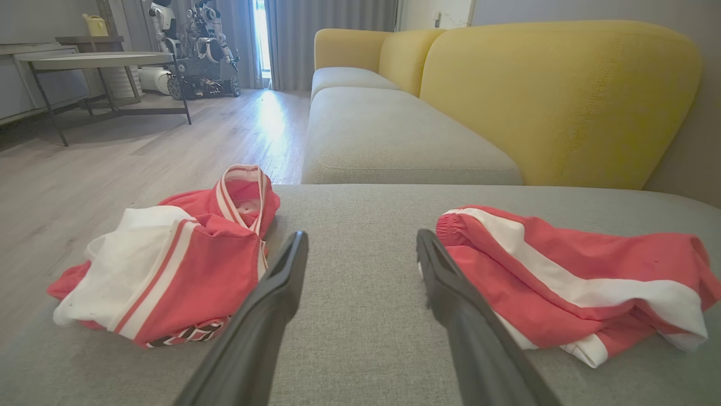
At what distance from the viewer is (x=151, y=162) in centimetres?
139.2

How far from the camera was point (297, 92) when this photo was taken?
10.939 feet

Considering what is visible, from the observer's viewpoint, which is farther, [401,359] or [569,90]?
[569,90]

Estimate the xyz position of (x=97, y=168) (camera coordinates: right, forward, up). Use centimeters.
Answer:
(-128.7, 129.0, 22.6)

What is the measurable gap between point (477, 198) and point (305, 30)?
3573 mm

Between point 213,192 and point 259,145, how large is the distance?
1.533 metres

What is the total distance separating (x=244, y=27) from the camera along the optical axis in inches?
120.29

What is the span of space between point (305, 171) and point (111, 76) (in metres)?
2.837

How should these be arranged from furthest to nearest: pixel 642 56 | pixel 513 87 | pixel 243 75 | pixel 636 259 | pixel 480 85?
pixel 243 75 → pixel 480 85 → pixel 513 87 → pixel 642 56 → pixel 636 259

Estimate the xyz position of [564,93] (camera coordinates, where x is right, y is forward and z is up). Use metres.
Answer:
(0.474, 0.621, 0.283)

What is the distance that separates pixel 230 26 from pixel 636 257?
3905 millimetres

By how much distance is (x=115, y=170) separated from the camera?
128.5 centimetres

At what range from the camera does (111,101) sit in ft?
6.841

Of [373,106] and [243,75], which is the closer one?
[373,106]

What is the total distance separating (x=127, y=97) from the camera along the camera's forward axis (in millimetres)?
2445

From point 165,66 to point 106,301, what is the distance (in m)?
3.515

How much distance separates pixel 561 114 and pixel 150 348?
83.7 centimetres

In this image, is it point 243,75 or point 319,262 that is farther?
point 243,75

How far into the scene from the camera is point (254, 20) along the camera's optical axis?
306.8cm

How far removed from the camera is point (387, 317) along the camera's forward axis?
23.8 centimetres

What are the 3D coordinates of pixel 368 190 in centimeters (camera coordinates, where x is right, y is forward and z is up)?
(1.2, 45.0, 4.0)

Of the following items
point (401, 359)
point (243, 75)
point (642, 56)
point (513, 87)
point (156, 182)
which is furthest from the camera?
point (243, 75)

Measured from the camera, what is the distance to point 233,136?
181.0 centimetres
